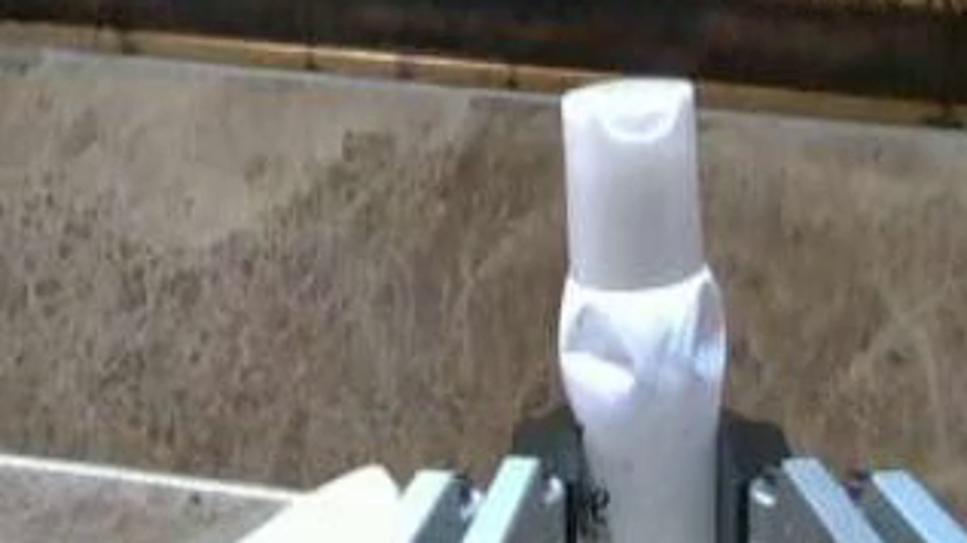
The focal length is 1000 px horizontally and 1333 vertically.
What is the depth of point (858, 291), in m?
0.351
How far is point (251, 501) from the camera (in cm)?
36.7
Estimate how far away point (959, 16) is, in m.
0.334
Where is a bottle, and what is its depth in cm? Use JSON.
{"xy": [642, 334], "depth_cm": 20.6}
